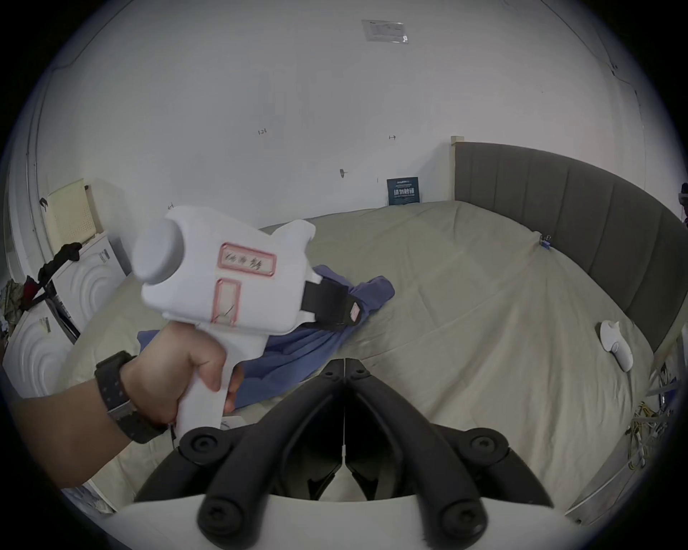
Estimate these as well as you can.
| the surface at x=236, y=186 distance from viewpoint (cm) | 86.6 |
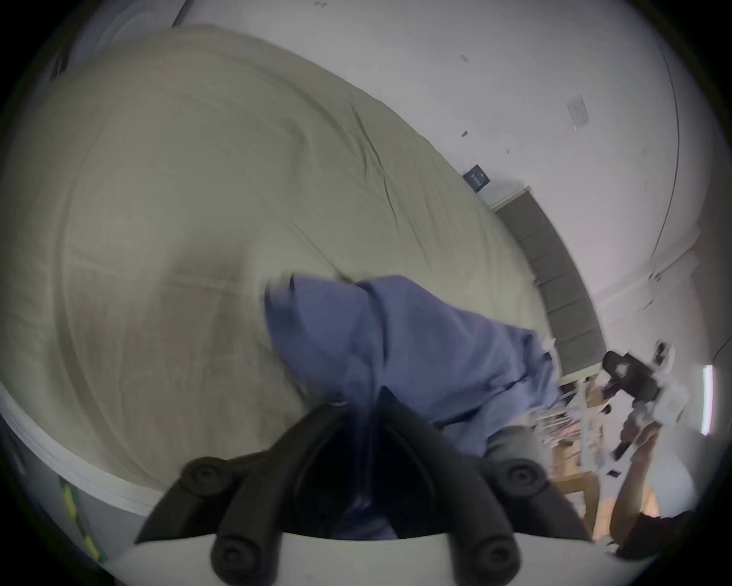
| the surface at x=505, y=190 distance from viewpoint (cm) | 117.0 |
